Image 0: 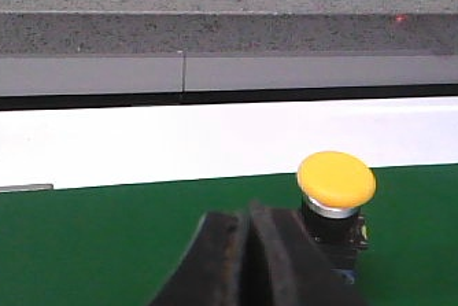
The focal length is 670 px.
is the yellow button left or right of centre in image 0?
Right.
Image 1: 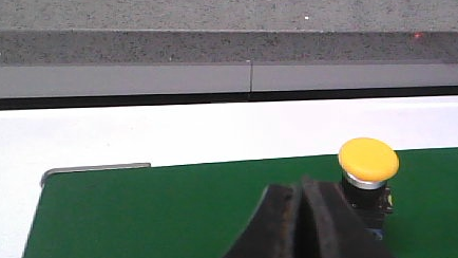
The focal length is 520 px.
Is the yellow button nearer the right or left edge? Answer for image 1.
Right.
